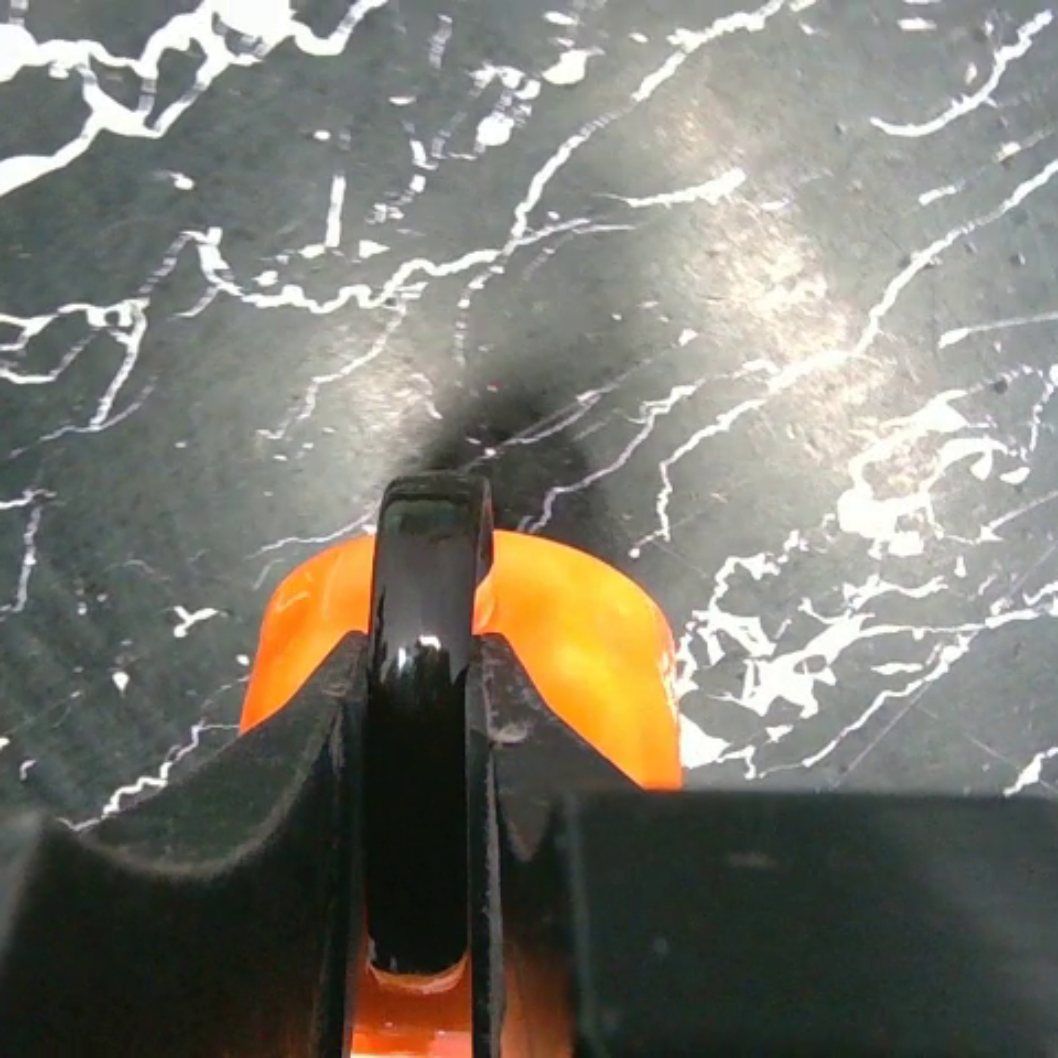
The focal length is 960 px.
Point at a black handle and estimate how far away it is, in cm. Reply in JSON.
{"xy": [433, 552], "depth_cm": 12.8}
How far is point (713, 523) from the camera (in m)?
0.255
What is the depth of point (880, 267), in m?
0.228
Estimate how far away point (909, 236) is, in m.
0.225
